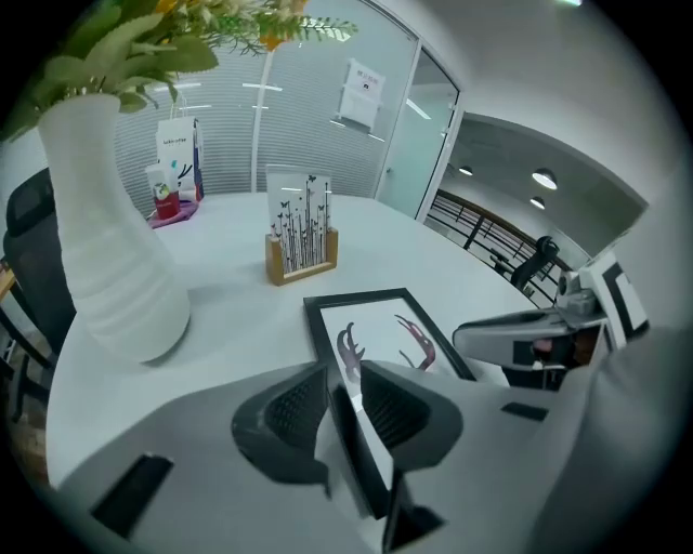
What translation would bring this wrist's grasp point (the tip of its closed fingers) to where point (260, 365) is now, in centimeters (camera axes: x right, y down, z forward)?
(-8.2, 2.1, 1.3)

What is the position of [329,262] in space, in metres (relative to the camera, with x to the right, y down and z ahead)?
(-0.025, -0.027, 0.253)

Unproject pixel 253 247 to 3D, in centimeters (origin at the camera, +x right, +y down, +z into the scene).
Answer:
(-16.2, -5.8, 26.2)

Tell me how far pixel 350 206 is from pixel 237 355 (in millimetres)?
631

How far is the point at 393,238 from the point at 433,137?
2248 mm

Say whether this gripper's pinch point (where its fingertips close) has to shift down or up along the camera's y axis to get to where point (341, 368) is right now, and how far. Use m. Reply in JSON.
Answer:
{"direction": "down", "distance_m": 0.023}

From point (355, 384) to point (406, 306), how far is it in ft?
0.414

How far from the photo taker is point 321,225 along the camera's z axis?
0.730ft

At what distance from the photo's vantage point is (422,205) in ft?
6.584

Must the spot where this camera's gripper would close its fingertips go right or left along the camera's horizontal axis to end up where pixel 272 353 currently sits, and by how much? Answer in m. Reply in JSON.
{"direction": "left", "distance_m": 0.075}

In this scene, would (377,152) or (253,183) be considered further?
(377,152)

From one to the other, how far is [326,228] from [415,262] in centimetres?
21.5

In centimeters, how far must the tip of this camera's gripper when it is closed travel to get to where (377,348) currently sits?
5.1

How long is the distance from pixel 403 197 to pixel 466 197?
3.610 meters

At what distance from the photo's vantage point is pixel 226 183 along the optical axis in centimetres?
81.8

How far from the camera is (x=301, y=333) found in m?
0.158

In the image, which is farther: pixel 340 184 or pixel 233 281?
pixel 340 184

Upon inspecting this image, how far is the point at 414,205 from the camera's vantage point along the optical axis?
206.6cm

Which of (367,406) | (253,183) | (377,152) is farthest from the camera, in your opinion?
(377,152)

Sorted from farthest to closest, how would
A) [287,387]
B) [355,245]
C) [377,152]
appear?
[377,152]
[355,245]
[287,387]

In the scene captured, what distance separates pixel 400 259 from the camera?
335 millimetres

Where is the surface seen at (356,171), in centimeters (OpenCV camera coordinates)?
(9.6, -94.7, 126.6)

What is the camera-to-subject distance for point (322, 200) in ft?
0.681

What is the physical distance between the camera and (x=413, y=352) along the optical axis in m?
0.157

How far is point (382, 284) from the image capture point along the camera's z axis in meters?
0.253

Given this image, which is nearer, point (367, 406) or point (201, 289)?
point (367, 406)

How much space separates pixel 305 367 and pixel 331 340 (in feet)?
0.187
